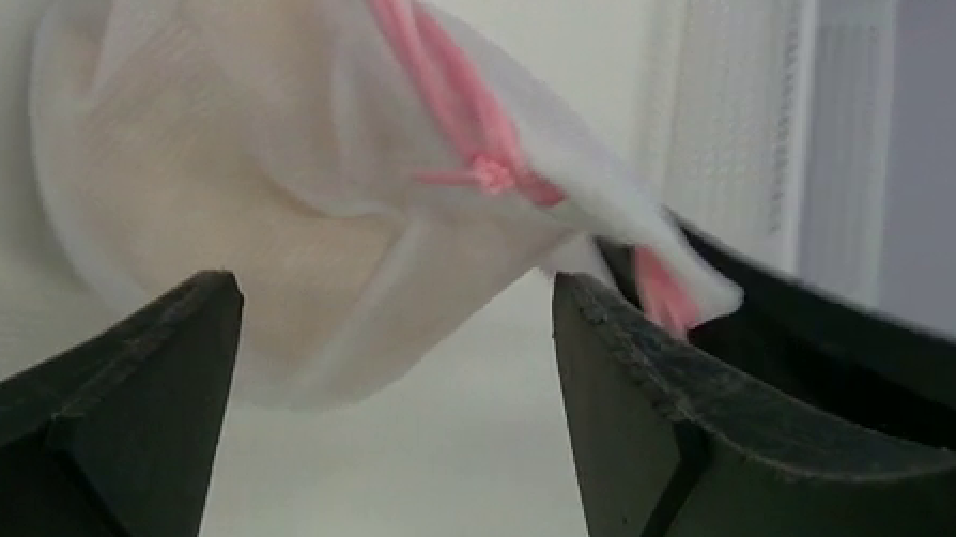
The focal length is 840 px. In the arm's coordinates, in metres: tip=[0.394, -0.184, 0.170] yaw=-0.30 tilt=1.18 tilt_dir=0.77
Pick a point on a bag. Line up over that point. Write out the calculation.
Bag: at (261, 114)
Going straight down, the gripper lands at: (15, 270)
Error right in the image ≈ 0.022 m
Error up in the image ≈ 0.040 m
Image right, in the arm's axes = (cos(yaw), sin(yaw)) = (cos(-0.30), sin(-0.30)) = (0.955, -0.296)
Image up, in the arm's axes = (-sin(yaw), cos(yaw)) = (0.296, 0.955)
Move = error right × image right + error up × image up = 0.022 × (0.955, -0.296) + 0.040 × (0.296, 0.955) = (0.033, 0.032) m
Goal = tip + move = (0.394, -0.184) + (0.033, 0.032) = (0.427, -0.152) m
Distance to move = √(0.033² + 0.032²) = 0.046 m
Lined up to begin with (within 0.02 m)? 0.046 ≥ 0.02, so no
